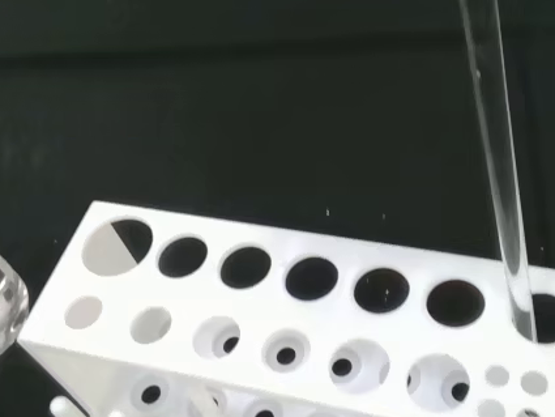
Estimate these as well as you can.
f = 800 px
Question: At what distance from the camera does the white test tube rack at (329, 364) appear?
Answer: 29.3 cm.

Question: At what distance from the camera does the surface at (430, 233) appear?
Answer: 41.8 cm.

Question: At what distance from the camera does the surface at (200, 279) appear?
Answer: 32.5 cm.

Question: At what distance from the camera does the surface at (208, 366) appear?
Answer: 30.1 cm.

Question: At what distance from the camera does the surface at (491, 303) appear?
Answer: 29.0 cm.

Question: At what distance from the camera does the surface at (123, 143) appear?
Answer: 50.4 cm.

